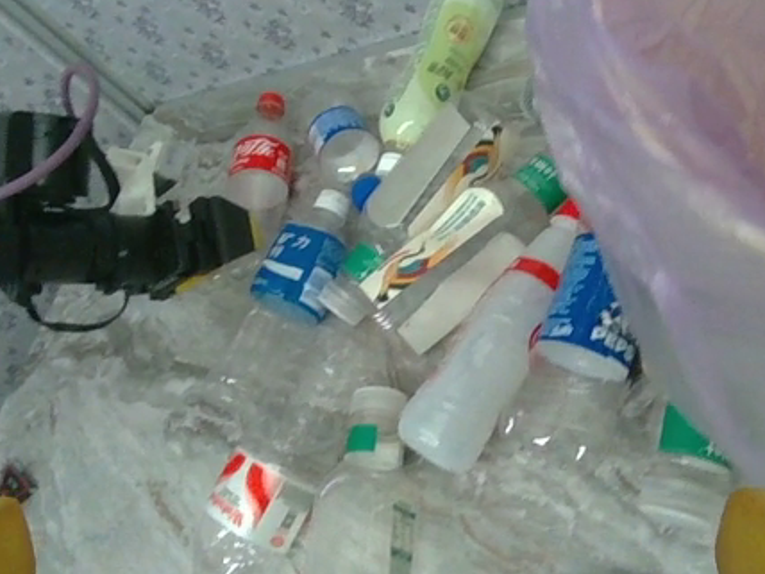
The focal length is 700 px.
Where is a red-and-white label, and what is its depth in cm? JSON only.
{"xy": [256, 151], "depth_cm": 68.5}
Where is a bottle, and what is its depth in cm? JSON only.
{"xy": [451, 413], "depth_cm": 42.8}
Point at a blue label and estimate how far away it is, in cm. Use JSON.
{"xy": [304, 258], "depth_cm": 58.2}
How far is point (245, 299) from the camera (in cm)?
67.7
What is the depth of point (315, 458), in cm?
51.3
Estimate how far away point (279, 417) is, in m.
0.58
